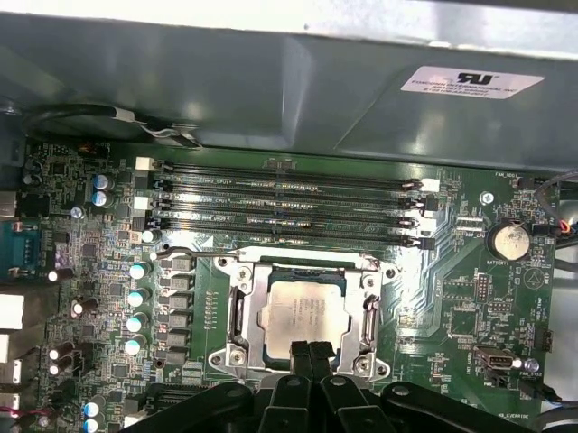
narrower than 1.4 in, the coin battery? Yes.
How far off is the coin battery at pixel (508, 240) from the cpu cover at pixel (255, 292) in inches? 6 in.
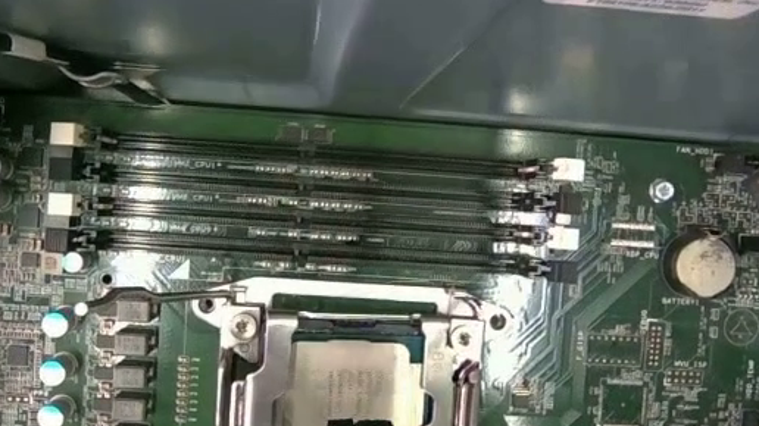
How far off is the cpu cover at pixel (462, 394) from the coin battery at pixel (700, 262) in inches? 3 in.
